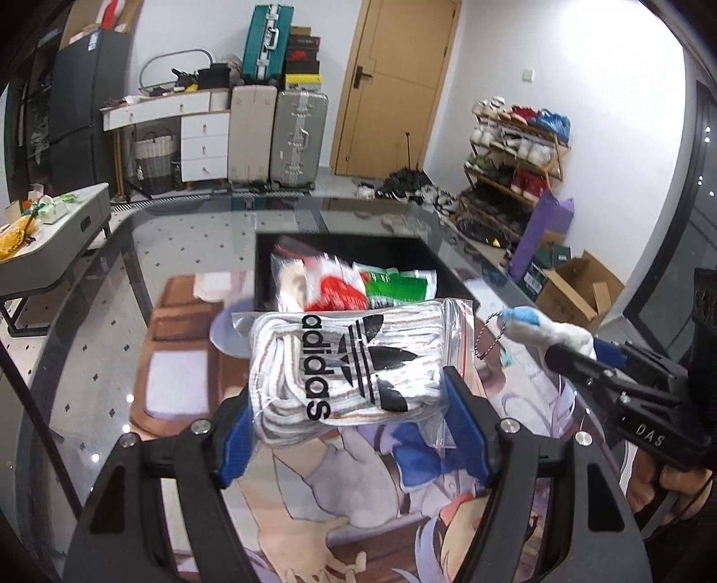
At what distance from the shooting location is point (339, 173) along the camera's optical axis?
7.766ft

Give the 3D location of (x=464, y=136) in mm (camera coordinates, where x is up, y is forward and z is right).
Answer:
(1416, 1978, 936)

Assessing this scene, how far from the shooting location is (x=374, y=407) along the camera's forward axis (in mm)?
93

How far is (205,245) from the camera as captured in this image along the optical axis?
0.395m

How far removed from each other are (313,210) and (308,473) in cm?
51.1

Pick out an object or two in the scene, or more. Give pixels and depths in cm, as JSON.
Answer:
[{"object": "black box", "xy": [425, 253], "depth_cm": 28.2}, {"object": "plush", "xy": [546, 330], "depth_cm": 14.1}]

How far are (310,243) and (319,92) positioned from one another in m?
1.880

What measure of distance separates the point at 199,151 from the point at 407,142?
6.047 ft

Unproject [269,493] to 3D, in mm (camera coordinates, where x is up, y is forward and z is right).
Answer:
(-126, 138, -57)

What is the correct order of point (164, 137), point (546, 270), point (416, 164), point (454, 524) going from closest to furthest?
point (454, 524) → point (546, 270) → point (164, 137) → point (416, 164)

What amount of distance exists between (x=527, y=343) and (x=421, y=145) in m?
2.748

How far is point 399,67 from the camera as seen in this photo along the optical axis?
178.7 cm

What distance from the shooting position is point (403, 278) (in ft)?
0.855

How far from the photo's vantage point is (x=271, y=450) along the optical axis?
0.164 meters

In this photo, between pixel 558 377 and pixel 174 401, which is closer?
pixel 174 401

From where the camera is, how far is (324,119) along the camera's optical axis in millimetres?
1572

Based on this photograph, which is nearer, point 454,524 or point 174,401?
point 454,524

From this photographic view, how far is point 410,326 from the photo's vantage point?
0.397 feet
